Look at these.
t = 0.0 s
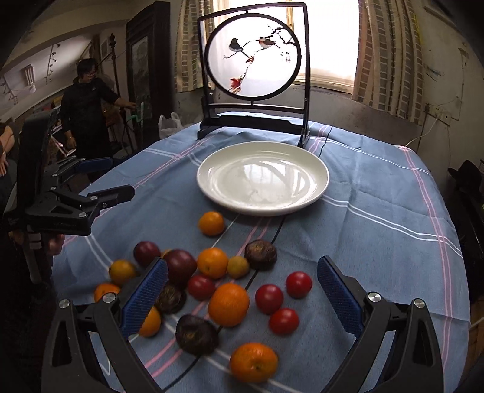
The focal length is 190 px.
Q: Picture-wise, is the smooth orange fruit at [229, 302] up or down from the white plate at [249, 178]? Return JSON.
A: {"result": "down"}
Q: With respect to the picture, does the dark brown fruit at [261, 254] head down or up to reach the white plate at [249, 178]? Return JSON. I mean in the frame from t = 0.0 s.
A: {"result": "up"}
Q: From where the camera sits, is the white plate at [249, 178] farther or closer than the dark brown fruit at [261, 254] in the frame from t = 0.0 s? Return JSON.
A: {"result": "farther"}
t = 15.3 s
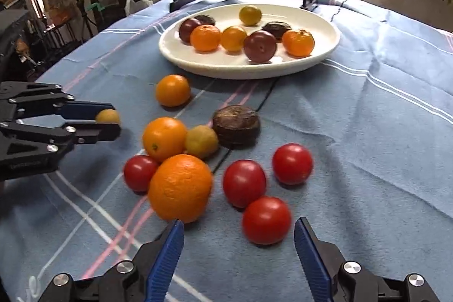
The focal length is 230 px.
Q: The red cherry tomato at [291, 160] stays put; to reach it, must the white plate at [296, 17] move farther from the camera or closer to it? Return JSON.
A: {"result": "closer"}
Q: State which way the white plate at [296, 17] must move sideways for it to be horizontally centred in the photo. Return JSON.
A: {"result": "left"}
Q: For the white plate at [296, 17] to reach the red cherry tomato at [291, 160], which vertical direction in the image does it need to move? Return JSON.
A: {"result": "down"}
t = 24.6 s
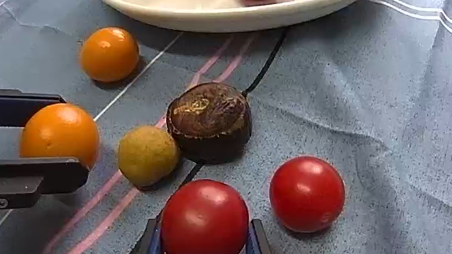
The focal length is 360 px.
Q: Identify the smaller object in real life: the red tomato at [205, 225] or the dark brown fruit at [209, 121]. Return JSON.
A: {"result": "red tomato"}
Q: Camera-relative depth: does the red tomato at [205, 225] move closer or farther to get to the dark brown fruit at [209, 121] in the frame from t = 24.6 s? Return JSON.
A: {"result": "farther"}
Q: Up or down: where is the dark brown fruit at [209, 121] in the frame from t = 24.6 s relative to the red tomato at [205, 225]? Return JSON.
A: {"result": "up"}
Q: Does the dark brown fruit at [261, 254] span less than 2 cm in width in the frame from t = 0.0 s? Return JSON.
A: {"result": false}
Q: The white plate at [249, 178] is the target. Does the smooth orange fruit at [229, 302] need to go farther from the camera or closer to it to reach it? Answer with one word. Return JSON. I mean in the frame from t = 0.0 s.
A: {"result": "farther"}
